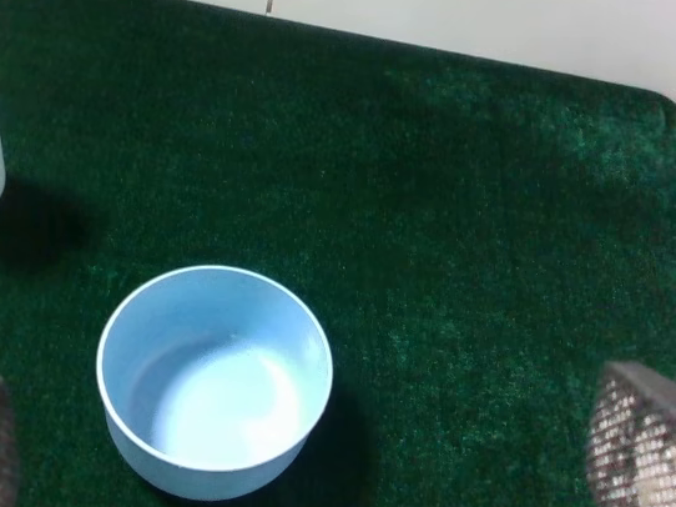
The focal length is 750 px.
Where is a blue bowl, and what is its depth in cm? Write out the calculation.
Pixel: (216, 379)
Opposite edges: (190, 267), (244, 494)
Size in pixels = √((244 - 190)² + (494 - 267)²) = 233 px
Real size ≈ 11.8 cm
Depth = focal length × real size / size in pixels = 750 × 11.8 / 233 = 38.0 cm
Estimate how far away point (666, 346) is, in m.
0.48
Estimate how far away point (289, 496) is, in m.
0.39
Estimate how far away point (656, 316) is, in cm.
49.5
